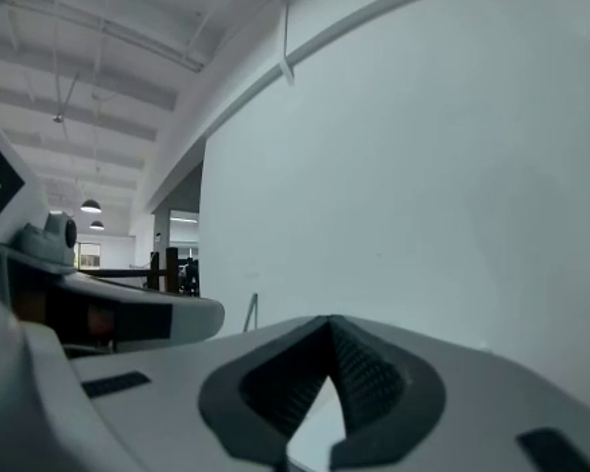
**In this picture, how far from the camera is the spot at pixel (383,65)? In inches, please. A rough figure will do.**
22

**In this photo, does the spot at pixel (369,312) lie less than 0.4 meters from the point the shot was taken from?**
Nope

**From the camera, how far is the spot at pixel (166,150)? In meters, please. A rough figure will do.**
2.67

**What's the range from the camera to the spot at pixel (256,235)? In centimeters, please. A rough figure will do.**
99

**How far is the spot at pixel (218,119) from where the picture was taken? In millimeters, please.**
1371

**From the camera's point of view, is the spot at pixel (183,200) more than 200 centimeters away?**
Yep

